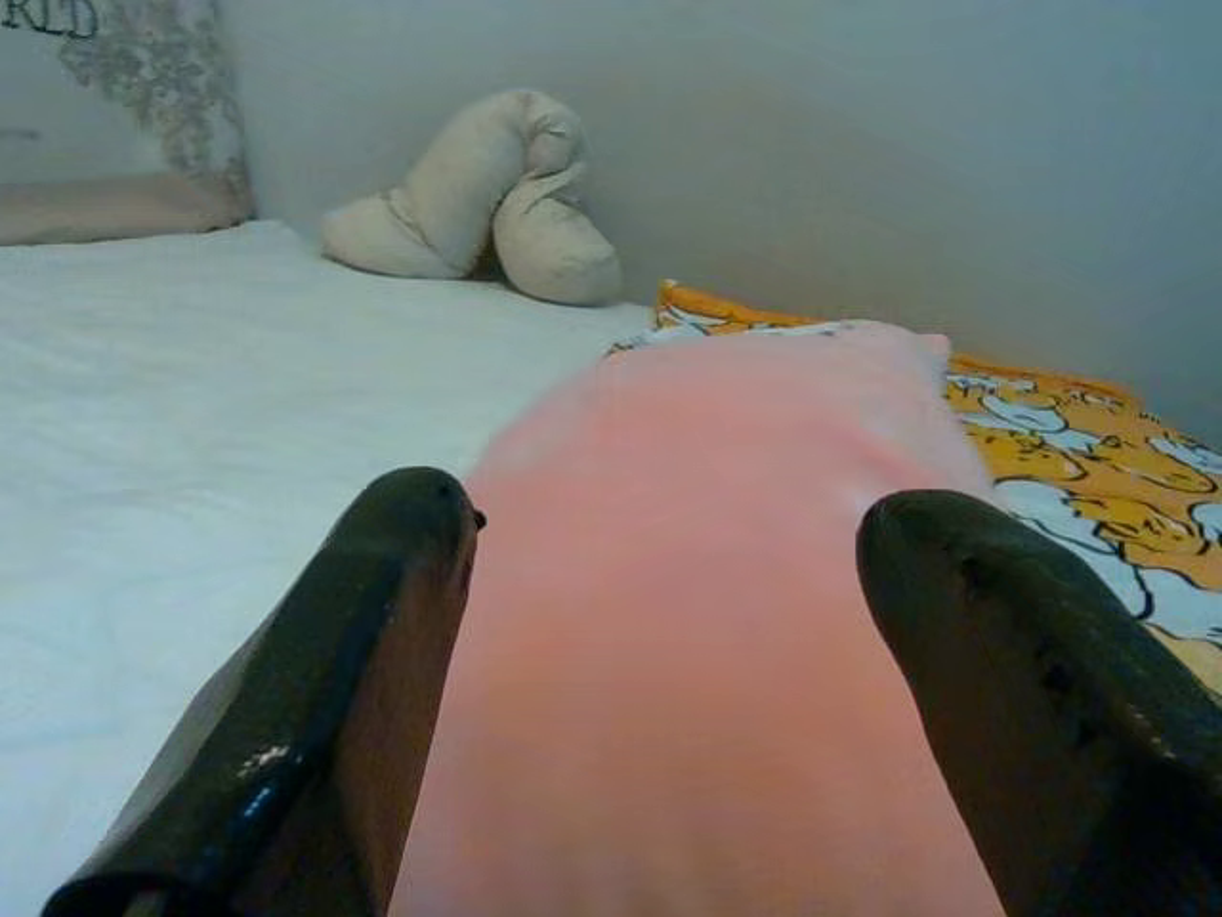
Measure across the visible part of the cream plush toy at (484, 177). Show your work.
True span ≈ 27.2 cm
Edge pixels: (468, 274), (498, 94)
Apparent span = √((498 − 468)² + (274 − 94)²) = 182 px
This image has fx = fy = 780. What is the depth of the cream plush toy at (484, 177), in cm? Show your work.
Distance from the camera = focal length × true span / apparent span = 780 × 27.2 / 182 = 116.6 cm
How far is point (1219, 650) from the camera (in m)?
0.49
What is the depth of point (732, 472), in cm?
23.5
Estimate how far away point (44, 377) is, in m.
0.61
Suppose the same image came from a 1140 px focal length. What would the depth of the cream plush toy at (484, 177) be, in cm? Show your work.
Distance from the camera = focal length × true span / apparent span = 1140 × 27.2 / 182 = 170.4 cm
